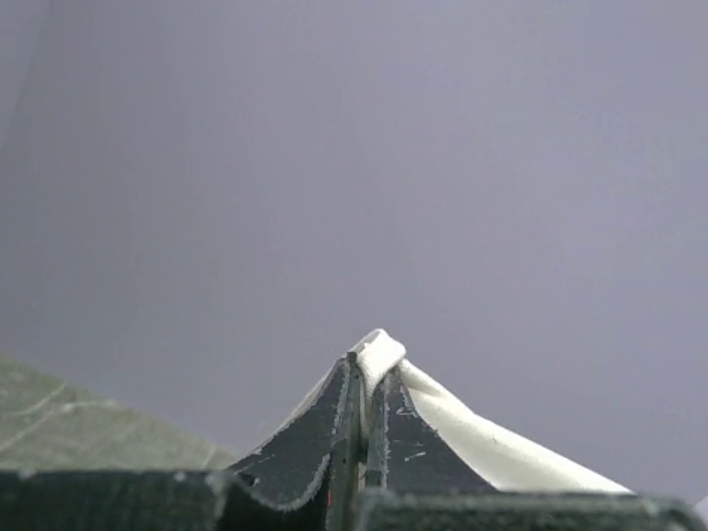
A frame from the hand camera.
what depth is the spot at pixel column 76, row 182 at
Use metres.
=> 0.731 meters
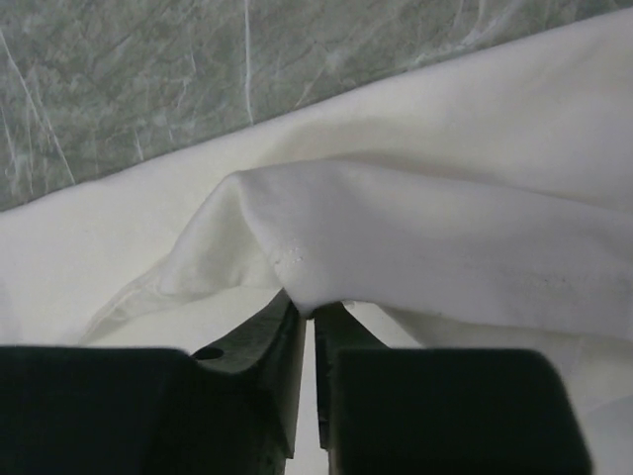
what depth is the spot at pixel column 205, row 160 at
Use metres.
=> 0.184 meters
